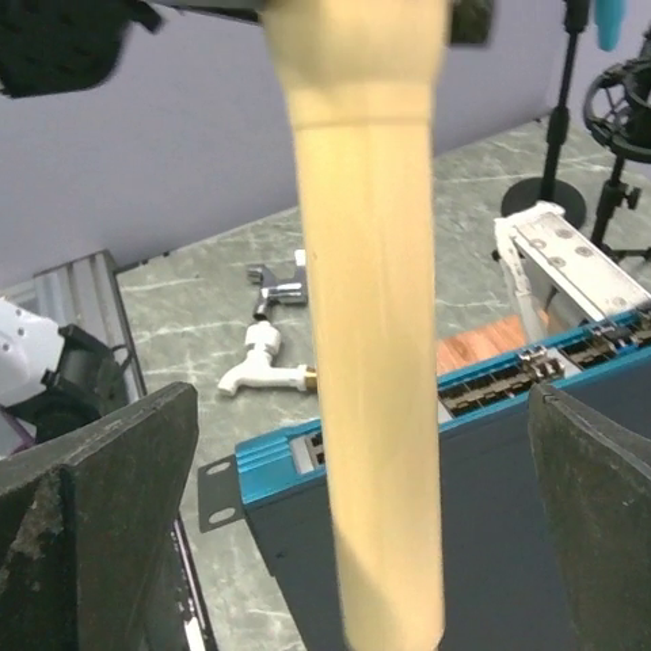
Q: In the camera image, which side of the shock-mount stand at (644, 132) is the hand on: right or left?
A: Left
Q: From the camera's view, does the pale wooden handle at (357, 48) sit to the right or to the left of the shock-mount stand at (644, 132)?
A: Left
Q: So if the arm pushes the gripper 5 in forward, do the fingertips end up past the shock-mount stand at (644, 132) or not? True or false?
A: False
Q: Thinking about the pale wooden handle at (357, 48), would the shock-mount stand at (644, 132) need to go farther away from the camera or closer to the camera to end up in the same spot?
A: Closer
